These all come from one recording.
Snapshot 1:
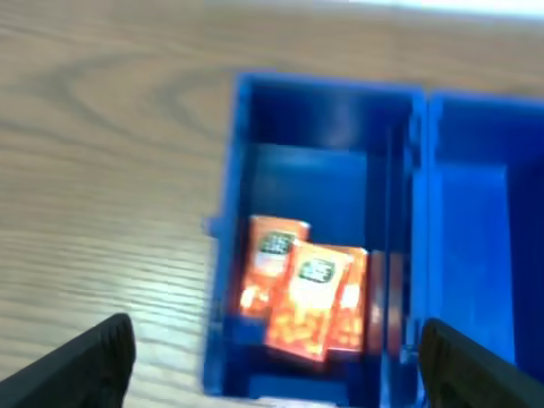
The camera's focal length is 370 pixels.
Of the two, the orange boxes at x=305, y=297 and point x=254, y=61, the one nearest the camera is the orange boxes at x=305, y=297.
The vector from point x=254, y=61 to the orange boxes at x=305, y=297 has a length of eighteen centimetres.
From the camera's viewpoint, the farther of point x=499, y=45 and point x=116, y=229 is point x=499, y=45.
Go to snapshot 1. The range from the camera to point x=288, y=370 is twenty-one centimetres.
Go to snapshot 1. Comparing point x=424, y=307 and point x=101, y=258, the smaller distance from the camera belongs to point x=424, y=307.
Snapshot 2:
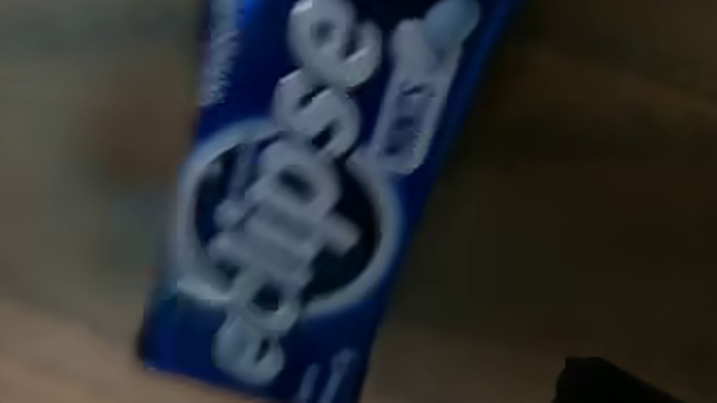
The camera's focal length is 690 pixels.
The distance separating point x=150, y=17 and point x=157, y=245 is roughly four centimetres.
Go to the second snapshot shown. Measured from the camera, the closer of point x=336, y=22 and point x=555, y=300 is point x=336, y=22.
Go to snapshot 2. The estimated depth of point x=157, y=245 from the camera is thirteen centimetres.
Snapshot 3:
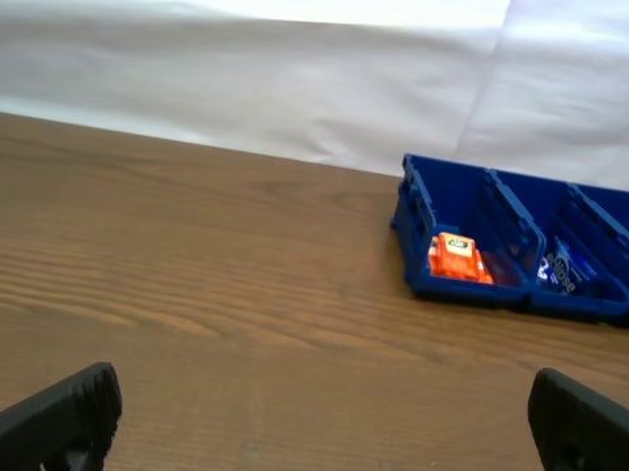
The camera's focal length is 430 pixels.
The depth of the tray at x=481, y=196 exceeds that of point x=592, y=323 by seven centimetres.
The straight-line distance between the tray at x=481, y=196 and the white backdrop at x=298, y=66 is twenty-eight centimetres.
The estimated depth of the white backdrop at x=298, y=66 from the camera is fifty-four centimetres.
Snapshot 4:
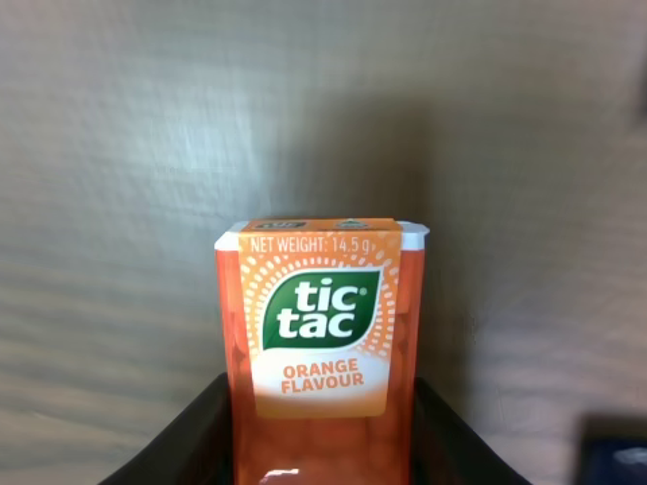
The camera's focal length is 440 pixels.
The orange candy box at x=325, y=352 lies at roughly eight centimetres from the camera.
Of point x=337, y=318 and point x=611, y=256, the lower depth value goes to point x=337, y=318.
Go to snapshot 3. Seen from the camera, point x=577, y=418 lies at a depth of seven centimetres.
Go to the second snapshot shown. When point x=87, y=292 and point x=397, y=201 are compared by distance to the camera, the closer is point x=397, y=201.
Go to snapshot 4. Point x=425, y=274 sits ten centimetres from the camera.
